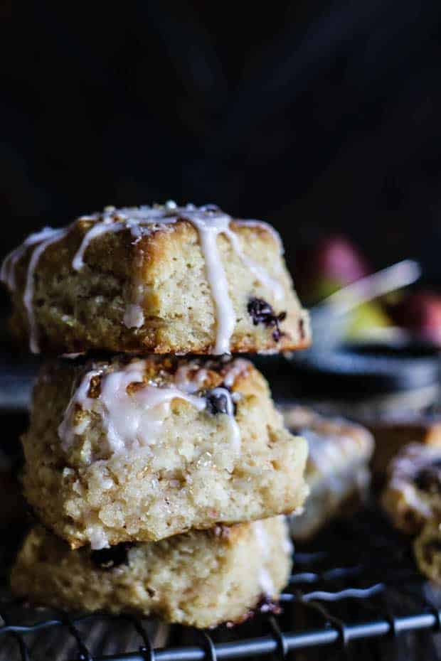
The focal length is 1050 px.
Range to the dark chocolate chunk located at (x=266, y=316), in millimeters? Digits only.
267
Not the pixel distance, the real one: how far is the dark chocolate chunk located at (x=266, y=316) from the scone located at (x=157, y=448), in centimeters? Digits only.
4.4
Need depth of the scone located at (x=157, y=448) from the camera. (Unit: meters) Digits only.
0.253
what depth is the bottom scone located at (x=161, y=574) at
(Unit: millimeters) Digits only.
263
